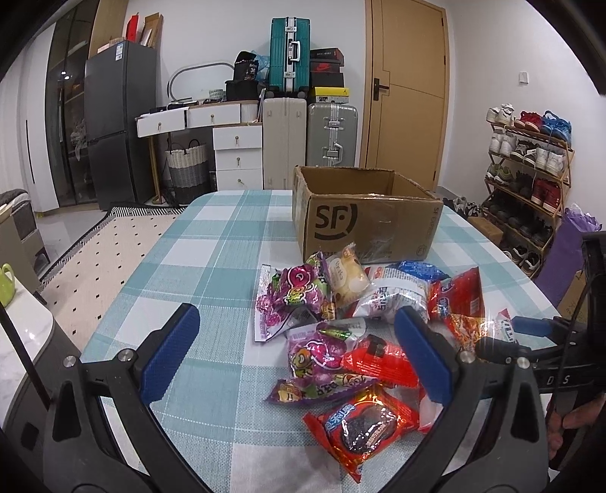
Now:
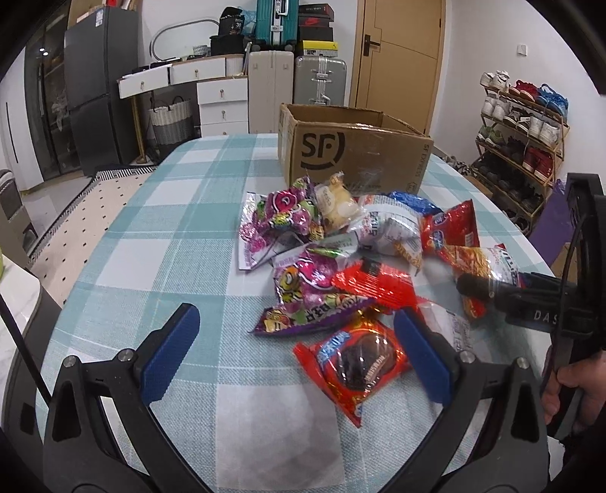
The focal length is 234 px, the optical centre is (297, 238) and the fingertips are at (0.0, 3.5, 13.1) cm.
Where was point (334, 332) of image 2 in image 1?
[340, 405]
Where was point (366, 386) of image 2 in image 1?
[367, 450]
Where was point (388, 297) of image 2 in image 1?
[391, 374]
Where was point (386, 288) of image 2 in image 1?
[390, 366]
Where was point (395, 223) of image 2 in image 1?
[403, 298]
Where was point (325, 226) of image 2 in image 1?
[337, 302]
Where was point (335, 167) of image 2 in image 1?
[348, 236]
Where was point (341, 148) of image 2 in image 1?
[353, 219]
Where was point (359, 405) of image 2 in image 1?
[360, 465]
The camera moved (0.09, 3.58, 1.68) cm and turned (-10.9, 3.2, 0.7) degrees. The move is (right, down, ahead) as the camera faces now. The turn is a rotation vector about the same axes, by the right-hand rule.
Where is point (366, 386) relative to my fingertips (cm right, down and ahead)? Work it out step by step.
Match in image 1: (367, 450)
Lens distortion: too large to triangulate
Depth ≈ 12.8 cm
Right of the camera ≈ 4.7 cm
Down from the camera ≈ 9.9 cm
From the fingertips = (right, down, depth) − fingertips = (4.7, 9.9, 12.8) − (0.0, 3.5, 13.1) = (4.7, 6.4, -0.3) cm
Between the fingers? no
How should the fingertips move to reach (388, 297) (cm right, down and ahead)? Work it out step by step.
Match in image 1: (391, 374)
Lens distortion: too large to triangulate
Depth ≈ 16.8 cm
Right of the camera ≈ 7.1 cm
Down from the camera ≈ 4.7 cm
From the fingertips = (right, down, depth) − fingertips = (7.1, 4.7, 16.8) − (0.0, 3.5, 13.1) = (7.1, 1.2, 3.7) cm
Between the fingers? no
